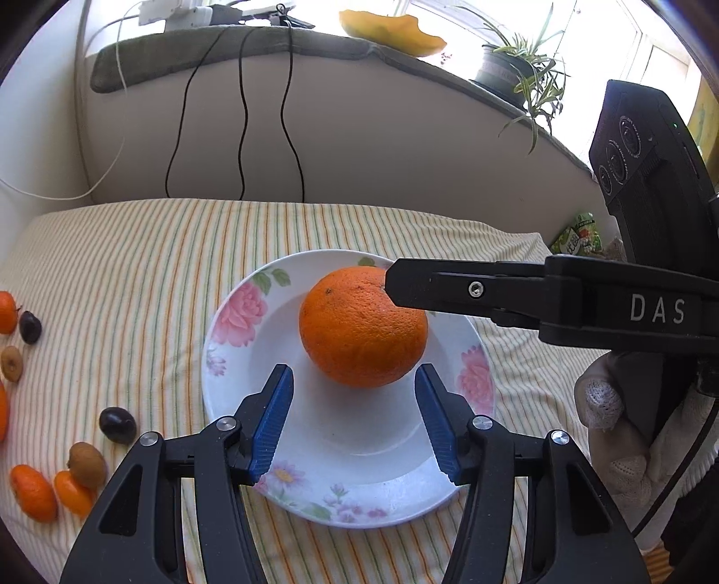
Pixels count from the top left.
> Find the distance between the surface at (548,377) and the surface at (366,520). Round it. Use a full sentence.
The surface at (366,520) lies at a distance from the surface at (548,377) of about 23 cm.
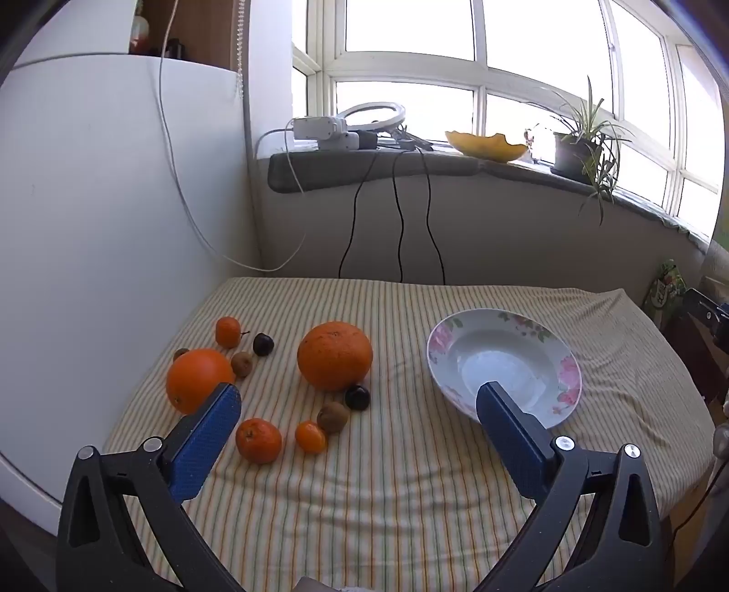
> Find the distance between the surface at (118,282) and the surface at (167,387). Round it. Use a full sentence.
The surface at (167,387) lies at a distance from the surface at (118,282) of about 14 cm.
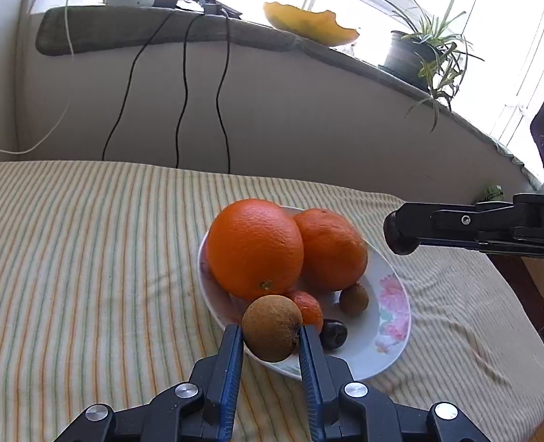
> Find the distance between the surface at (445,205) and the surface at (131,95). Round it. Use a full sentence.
The surface at (131,95) lies at a distance from the surface at (445,205) of about 45 cm.
